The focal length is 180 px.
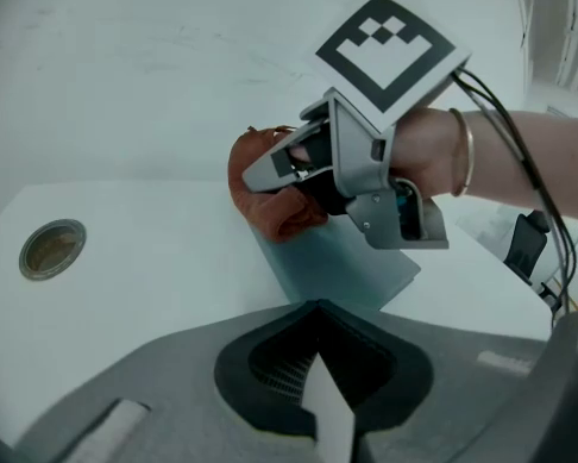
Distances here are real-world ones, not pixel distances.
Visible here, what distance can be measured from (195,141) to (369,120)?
22.1cm

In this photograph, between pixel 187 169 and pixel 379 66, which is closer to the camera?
pixel 379 66

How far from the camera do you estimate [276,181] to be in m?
0.138

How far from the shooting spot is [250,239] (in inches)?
6.90

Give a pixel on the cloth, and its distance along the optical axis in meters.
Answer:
(277,210), 0.145 meters

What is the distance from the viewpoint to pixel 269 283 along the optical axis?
14.2 cm

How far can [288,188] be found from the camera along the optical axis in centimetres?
13.6

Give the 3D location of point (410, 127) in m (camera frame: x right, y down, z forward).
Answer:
(0.067, -0.058, 0.076)

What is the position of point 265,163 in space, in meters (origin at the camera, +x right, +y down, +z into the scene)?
(-0.019, -0.052, 0.135)

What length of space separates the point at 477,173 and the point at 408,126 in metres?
0.054

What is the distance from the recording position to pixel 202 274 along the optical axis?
0.434 ft

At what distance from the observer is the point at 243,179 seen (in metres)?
0.178

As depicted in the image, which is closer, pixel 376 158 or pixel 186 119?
pixel 376 158

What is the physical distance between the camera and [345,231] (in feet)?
0.678

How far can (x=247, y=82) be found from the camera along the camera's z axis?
7.40 inches

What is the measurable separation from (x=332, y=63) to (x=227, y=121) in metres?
0.187

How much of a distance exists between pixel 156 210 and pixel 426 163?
23.4cm

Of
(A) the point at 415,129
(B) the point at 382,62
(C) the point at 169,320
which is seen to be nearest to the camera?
(B) the point at 382,62

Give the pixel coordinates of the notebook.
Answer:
[347,269]
